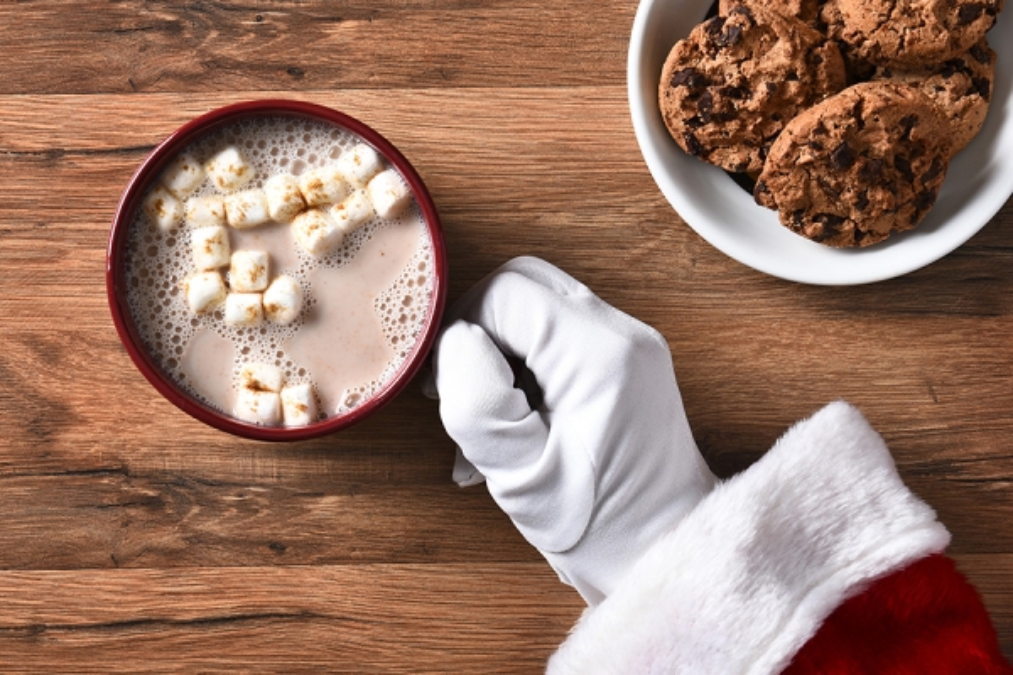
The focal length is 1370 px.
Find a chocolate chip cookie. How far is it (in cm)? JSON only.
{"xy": [858, 166], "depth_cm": 47.5}
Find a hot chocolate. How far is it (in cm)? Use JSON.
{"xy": [319, 272], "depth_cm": 49.2}
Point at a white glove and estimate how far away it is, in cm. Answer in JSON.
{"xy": [579, 424], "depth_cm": 50.5}
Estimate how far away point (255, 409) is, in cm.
48.5
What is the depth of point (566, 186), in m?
0.534
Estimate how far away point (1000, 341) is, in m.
0.538
